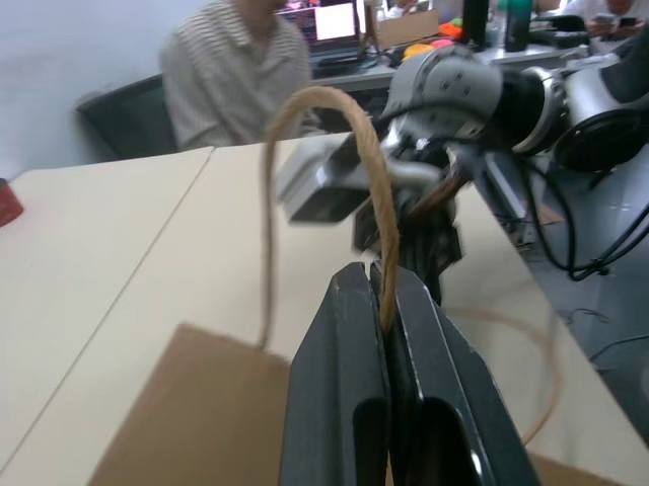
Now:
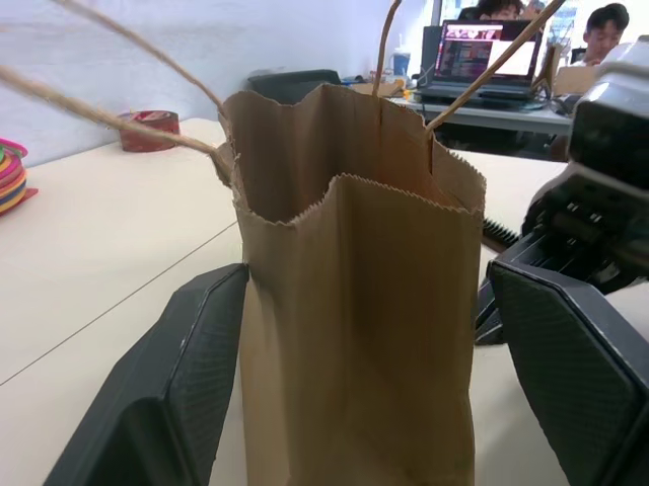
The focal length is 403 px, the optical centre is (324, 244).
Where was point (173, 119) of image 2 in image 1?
[5, 187]
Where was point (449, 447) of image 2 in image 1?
out of view
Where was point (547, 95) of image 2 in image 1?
[376, 51]
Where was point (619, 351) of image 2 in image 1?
on the gripper
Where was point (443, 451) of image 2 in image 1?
out of view
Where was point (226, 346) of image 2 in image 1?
on the gripper
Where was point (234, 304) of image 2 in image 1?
on the gripper
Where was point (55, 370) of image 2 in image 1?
out of view
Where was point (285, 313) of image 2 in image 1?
out of view
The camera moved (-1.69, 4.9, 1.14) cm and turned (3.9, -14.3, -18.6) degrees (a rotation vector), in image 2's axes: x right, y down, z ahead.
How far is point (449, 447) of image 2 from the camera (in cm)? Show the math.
In image 1: out of view, so can't triangulate
Depth ≈ 11.4 cm
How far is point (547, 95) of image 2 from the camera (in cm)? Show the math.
In image 1: (376, 51)
Lens distortion: small
Corrected for the turn = (376, 51) rotated by (-3.9, 14.3, 18.6) degrees = (539, 113)
Shift in y = 113 - 95 = 18 px
Pixels from centre = 113 - 244 = -131 px
Depth = (focal length × move down - pixels from centre × move ahead) / shift = (403 × 4.9 - (-131) × 1.14) / 18 = (1974.7 - (-149.34)) / 18 = 2124.04 / 18 = 118.0 cm
